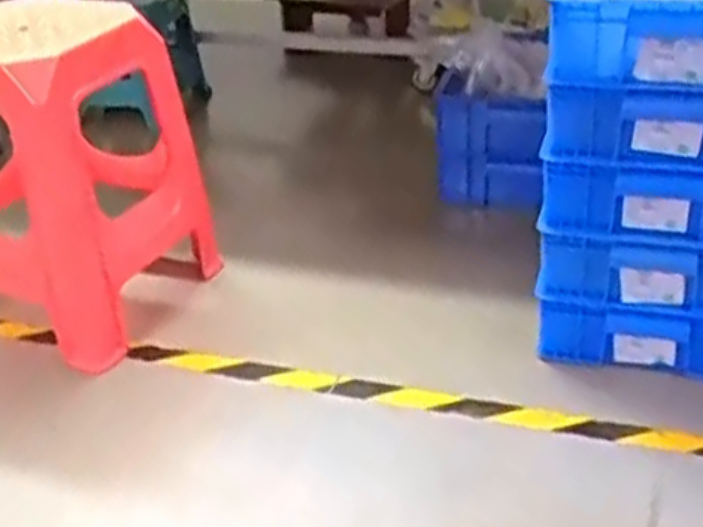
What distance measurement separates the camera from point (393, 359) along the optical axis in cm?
150.1

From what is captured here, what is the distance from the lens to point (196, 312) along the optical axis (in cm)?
158.8

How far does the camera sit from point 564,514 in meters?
1.270

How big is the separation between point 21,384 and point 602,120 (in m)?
0.954

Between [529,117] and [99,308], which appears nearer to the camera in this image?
[99,308]

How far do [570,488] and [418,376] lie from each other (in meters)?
0.304

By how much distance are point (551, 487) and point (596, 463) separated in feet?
0.204

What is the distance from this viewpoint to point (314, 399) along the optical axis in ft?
4.532

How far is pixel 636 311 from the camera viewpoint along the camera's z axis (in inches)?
52.62

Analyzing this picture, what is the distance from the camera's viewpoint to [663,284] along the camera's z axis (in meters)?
1.307

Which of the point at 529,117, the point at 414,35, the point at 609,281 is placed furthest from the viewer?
the point at 414,35

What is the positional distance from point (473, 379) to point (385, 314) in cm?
15.8

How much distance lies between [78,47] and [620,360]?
838mm

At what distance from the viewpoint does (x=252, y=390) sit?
139.9 centimetres

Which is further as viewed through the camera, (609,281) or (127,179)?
(127,179)

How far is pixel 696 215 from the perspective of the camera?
1245 millimetres

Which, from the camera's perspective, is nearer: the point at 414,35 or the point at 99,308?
the point at 99,308

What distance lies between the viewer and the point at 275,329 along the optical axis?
1553mm

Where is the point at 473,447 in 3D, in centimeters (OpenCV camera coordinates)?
(15.5, 23.3, 131.5)

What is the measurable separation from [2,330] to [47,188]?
31.2 centimetres

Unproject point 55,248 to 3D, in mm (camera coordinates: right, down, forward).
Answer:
(-405, -20, 1410)

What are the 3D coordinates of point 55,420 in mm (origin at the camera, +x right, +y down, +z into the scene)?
(-431, 229, 1505)

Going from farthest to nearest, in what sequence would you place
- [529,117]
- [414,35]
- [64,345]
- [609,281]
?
[414,35]
[529,117]
[64,345]
[609,281]
